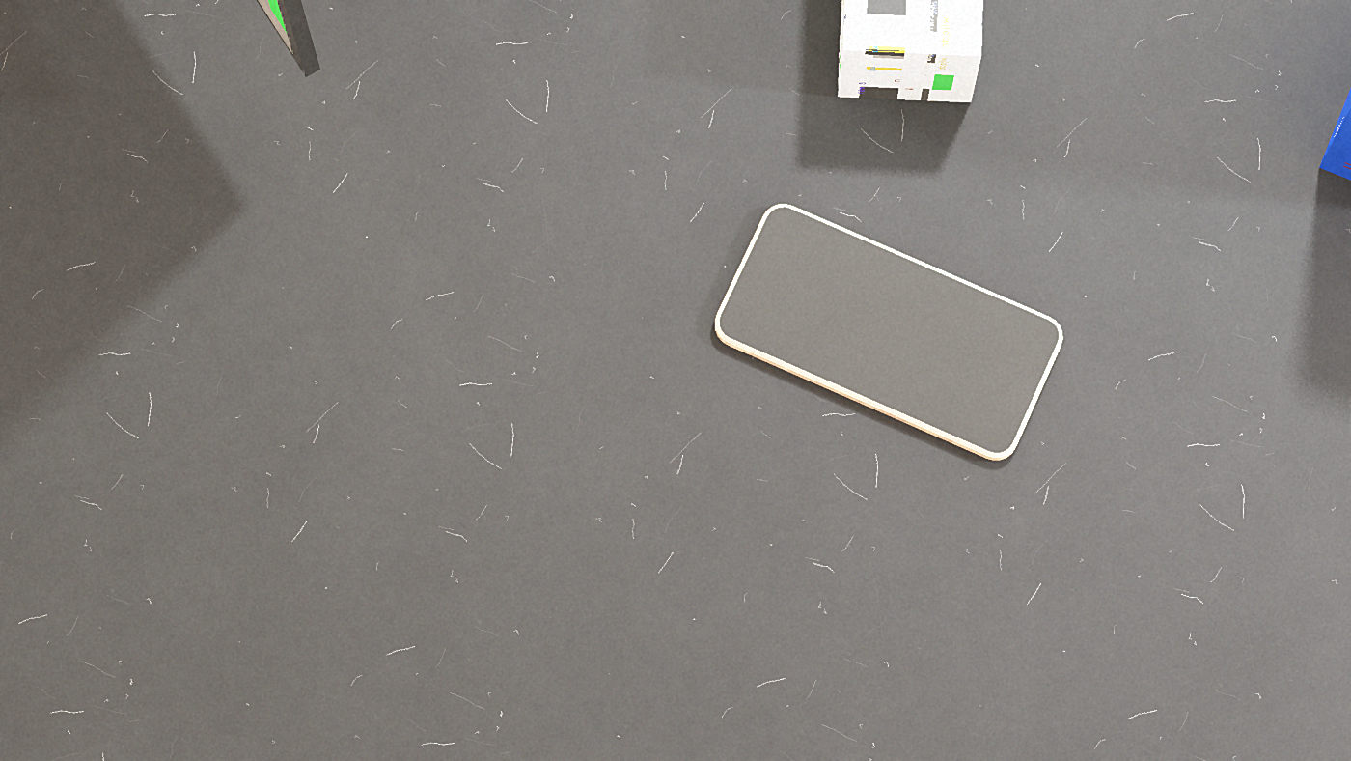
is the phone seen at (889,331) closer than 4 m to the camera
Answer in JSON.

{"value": true}

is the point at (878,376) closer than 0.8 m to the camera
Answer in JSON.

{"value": false}

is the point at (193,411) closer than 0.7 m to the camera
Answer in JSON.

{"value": false}

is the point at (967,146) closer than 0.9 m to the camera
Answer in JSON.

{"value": false}

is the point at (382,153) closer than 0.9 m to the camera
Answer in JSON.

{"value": false}

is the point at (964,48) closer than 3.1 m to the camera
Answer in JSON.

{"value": true}

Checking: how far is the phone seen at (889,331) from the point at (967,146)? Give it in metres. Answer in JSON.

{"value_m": 0.11}

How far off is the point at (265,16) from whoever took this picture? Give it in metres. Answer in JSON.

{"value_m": 1.80}

